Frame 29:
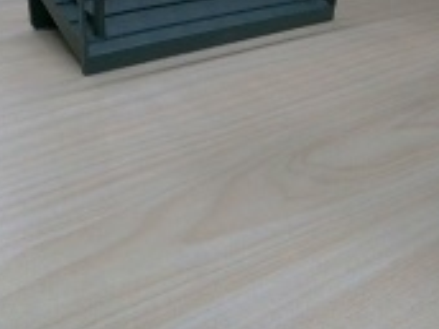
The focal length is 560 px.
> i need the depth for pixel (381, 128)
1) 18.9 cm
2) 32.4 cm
2) 32.4 cm
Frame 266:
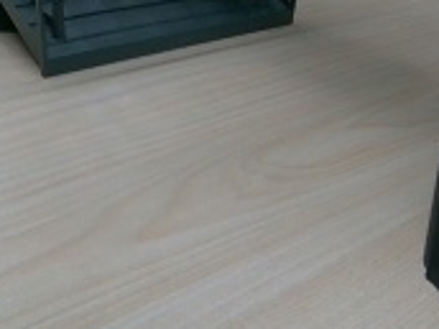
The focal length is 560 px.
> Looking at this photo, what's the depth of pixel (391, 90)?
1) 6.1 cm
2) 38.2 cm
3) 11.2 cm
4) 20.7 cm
2) 38.2 cm
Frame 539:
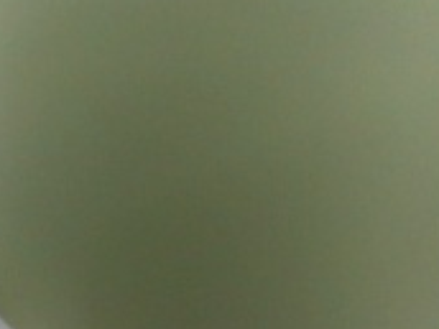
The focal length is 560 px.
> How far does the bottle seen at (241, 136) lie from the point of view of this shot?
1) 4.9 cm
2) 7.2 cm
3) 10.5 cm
1) 4.9 cm
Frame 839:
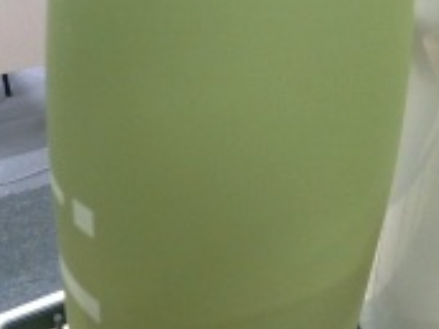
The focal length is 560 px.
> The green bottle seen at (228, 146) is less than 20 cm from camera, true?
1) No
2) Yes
2) Yes
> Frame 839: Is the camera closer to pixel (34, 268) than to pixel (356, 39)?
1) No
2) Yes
1) No
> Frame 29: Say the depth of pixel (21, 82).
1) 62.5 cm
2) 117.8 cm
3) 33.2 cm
3) 33.2 cm
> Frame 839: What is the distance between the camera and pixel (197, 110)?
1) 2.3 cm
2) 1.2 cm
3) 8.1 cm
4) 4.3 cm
3) 8.1 cm
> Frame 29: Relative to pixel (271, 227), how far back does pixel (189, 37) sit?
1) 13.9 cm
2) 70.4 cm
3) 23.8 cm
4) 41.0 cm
1) 13.9 cm
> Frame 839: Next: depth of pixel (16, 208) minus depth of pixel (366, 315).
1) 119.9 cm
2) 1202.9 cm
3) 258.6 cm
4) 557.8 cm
1) 119.9 cm
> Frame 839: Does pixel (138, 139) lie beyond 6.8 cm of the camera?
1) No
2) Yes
2) Yes
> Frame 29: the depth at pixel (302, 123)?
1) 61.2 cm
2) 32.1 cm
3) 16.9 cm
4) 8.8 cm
2) 32.1 cm
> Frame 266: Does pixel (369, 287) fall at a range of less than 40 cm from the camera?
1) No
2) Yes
2) Yes
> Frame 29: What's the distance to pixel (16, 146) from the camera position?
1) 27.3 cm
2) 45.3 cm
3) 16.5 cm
1) 27.3 cm
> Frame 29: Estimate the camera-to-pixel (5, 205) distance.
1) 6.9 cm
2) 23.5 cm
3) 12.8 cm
2) 23.5 cm
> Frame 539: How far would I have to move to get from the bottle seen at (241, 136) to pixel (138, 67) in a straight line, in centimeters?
1.1 cm
